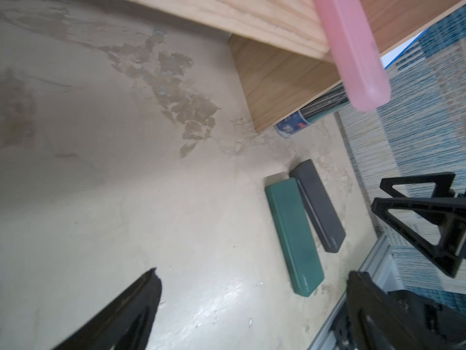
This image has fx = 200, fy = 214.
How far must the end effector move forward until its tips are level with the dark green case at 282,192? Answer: 25.5 cm
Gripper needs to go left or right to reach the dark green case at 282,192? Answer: right
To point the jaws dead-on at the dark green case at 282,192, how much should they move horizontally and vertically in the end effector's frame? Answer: right by 5.3 cm, down by 11.8 cm
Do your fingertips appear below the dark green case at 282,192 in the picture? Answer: yes
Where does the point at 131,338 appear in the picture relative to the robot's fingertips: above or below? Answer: below
